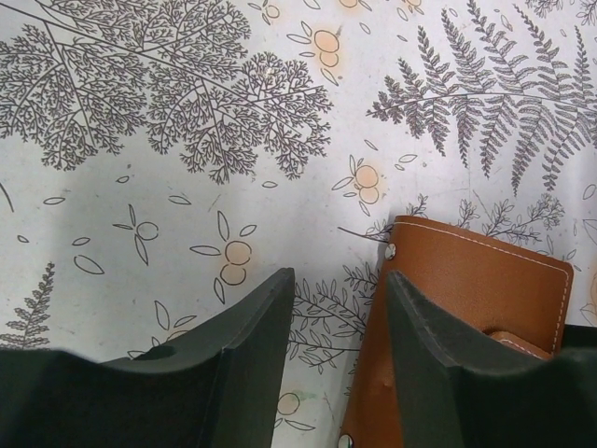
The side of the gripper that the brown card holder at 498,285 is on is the right.
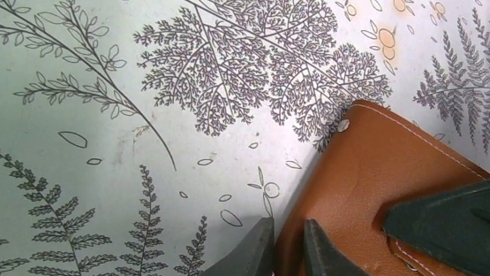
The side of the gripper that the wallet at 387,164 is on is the right.
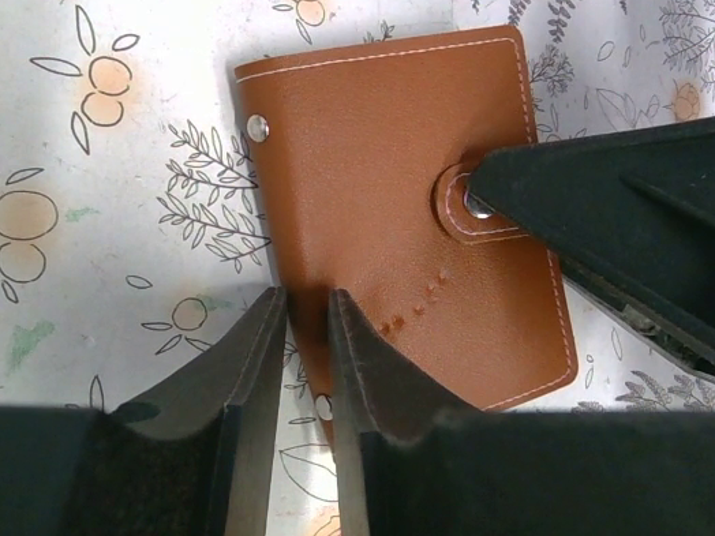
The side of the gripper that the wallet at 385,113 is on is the right.
